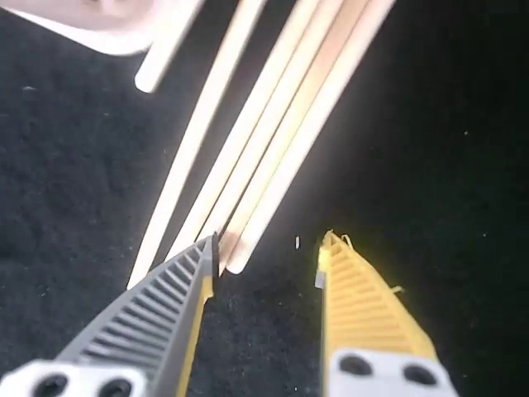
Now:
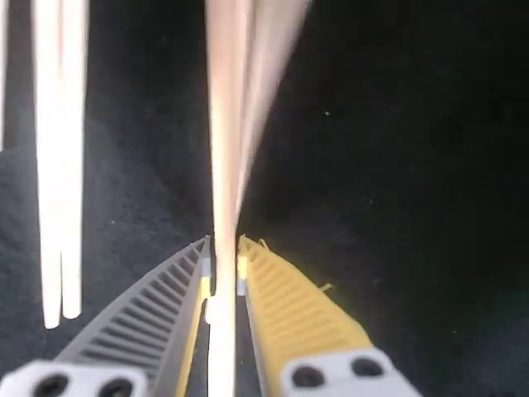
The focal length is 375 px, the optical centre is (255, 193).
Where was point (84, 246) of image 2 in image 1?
[174, 211]
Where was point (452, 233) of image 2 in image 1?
out of view
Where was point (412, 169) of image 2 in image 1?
out of view
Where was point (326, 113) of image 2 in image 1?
[468, 133]
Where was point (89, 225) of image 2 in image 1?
[188, 190]
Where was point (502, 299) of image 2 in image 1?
out of view
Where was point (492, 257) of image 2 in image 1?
out of view
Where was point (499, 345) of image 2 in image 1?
out of view
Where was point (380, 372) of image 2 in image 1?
on the gripper
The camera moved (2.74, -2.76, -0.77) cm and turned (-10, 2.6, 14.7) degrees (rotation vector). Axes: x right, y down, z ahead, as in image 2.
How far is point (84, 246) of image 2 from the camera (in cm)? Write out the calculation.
Match in image 1: (174, 211)
Lens distortion: small
With the camera's turn undone = (174, 211) rotated by (10, -2.6, -14.7) degrees = (155, 168)
Parallax in y = 168 − 246 = -78 px
Pixels from centre = 168 − 193 = -25 px
Depth = (focal length × move down − pixels from centre × move ahead) ÷ parallax = (375 × (-2.76) − (-25) × (-0.77)) ÷ (-78) = (-1035 − 19.25) ÷ (-78) = -1054.25 ÷ (-78) = 13.5 cm
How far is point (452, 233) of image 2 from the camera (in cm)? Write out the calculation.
Match in image 1: out of view, so can't triangulate
Depth ≈ 13.4 cm
